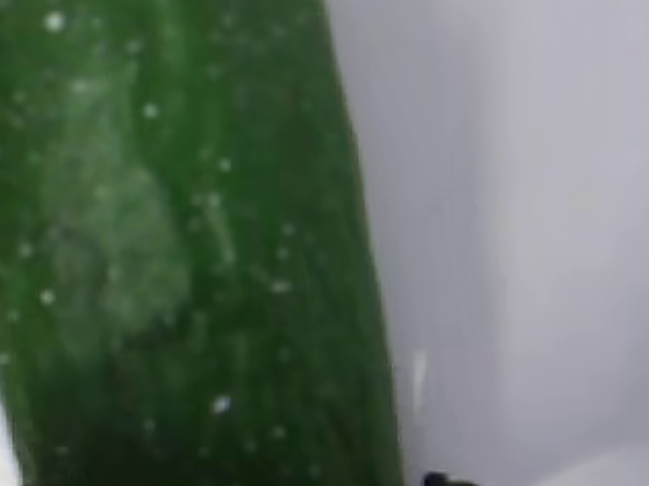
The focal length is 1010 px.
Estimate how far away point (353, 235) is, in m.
0.100
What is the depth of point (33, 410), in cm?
9.7
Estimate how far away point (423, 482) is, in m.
0.126
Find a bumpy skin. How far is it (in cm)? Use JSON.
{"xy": [114, 66], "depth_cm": 8.7}
